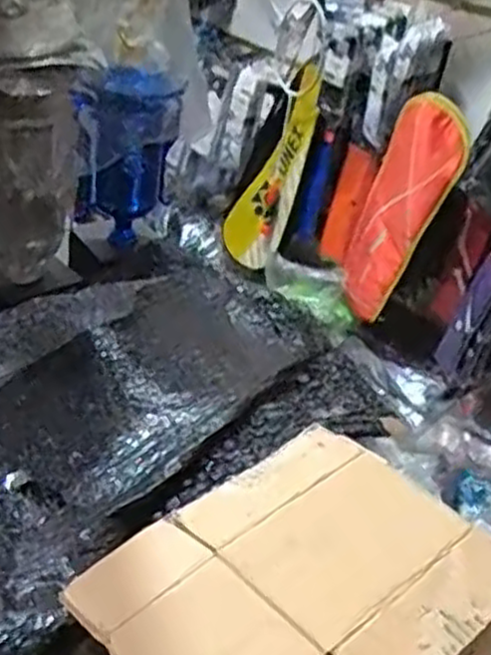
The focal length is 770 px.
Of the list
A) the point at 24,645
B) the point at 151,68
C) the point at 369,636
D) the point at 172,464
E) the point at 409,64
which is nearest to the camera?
the point at 369,636

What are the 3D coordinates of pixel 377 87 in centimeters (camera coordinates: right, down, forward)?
(32.1, -58.0, 201.6)

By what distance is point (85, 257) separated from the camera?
0.788m

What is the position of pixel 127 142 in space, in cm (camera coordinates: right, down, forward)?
(-10.3, -15.7, 68.4)

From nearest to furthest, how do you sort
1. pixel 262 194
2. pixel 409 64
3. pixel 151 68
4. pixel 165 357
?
pixel 165 357
pixel 151 68
pixel 409 64
pixel 262 194

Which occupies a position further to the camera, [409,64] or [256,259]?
[256,259]

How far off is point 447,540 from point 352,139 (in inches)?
73.99

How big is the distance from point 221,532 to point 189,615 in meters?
0.056

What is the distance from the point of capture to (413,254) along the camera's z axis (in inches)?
80.35

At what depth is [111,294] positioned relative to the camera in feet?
2.252

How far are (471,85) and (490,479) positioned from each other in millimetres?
990

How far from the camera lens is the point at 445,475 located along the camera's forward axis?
202.2cm

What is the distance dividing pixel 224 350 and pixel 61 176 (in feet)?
0.628

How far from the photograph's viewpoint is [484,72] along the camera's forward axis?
6.675 feet

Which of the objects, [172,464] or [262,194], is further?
[262,194]

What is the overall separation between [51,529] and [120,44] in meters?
0.411

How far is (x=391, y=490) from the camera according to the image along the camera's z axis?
0.460 meters

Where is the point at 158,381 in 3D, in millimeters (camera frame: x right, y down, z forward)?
(-70, 44, 610)

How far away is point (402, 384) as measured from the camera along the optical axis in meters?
2.194

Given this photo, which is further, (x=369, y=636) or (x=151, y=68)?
(x=151, y=68)

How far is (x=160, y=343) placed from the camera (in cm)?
64.3

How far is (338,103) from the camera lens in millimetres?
2146

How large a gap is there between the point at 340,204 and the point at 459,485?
2.767ft
